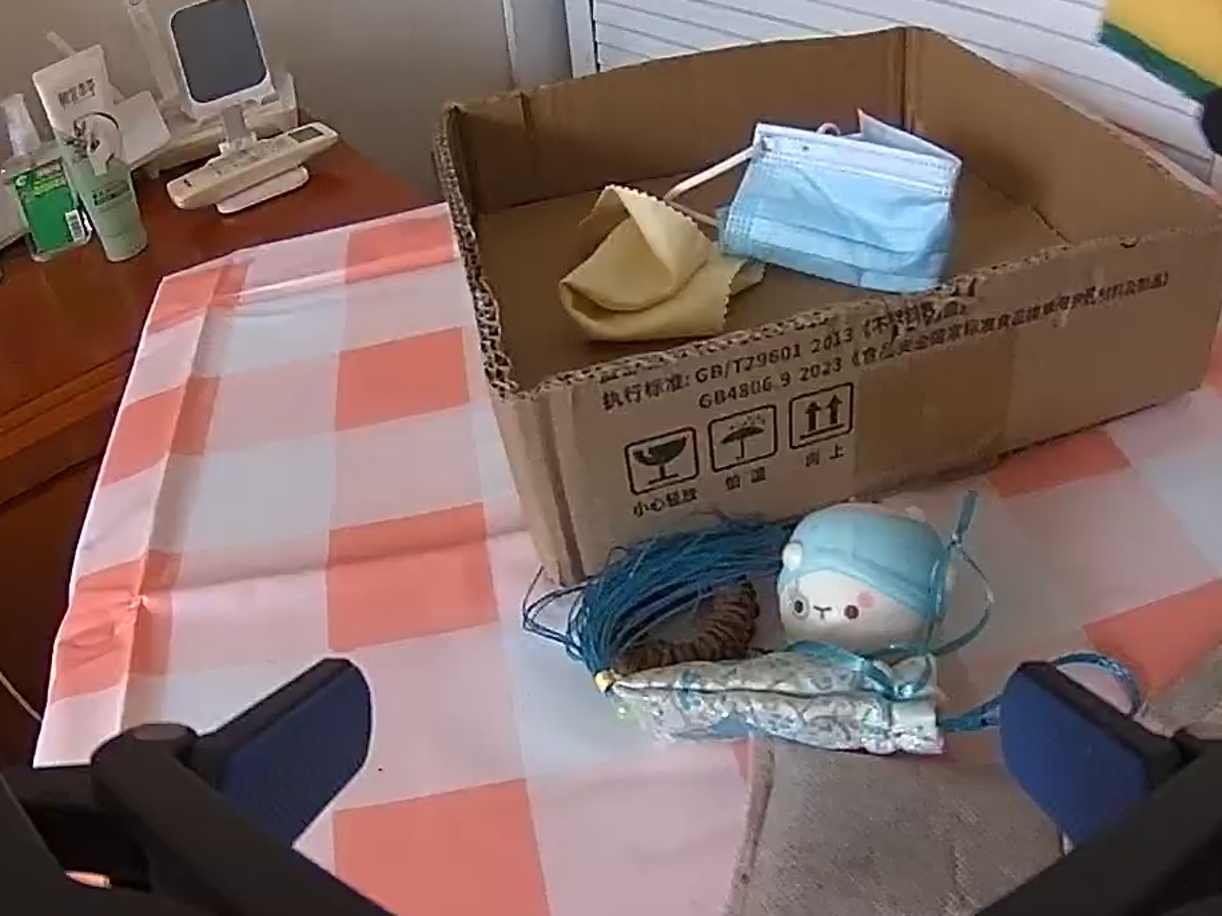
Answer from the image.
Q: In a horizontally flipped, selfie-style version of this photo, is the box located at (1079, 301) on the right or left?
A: Left.
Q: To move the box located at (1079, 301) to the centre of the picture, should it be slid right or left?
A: Left.
